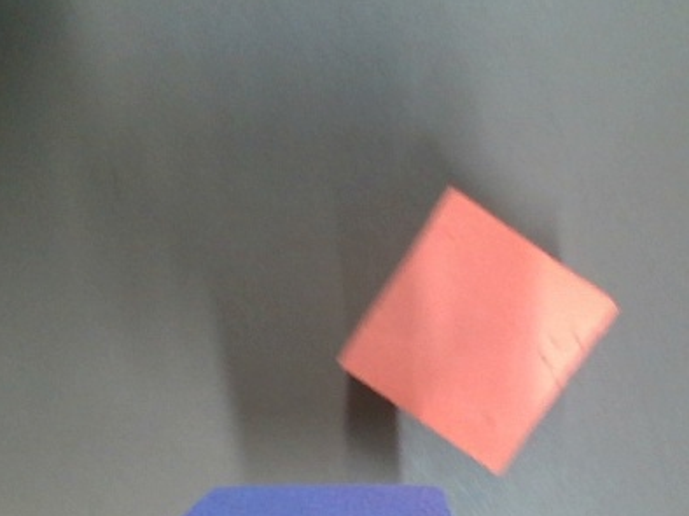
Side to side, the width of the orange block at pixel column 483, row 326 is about 6 centimeters.
